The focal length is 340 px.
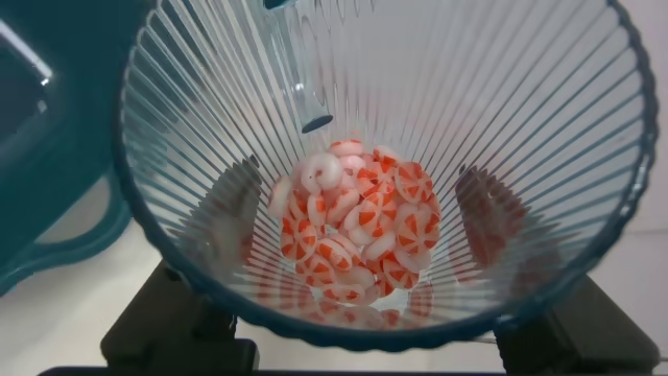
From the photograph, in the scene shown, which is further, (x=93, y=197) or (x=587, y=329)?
(x=93, y=197)

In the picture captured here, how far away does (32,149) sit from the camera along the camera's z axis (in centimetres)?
18.5

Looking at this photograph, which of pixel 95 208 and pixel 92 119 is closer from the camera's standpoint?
pixel 95 208

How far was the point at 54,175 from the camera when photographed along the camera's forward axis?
16.2 centimetres

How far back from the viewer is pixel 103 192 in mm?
140

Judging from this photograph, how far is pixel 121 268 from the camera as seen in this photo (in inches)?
8.22

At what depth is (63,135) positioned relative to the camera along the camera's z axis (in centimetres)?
19.4

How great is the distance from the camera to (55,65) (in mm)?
197

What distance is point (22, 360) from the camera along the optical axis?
169mm

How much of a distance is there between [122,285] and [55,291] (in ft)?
0.108

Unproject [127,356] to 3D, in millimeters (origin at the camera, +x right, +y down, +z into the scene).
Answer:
(-38, 31, 63)

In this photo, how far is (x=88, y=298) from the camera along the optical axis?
194mm

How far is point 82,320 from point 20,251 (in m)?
0.094

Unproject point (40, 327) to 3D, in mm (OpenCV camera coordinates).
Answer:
(-153, 71, 176)

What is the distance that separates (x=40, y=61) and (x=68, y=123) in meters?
0.038

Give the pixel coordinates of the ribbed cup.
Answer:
[419, 85]

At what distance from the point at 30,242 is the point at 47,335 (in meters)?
0.092

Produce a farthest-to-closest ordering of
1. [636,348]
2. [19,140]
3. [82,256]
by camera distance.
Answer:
[19,140]
[82,256]
[636,348]
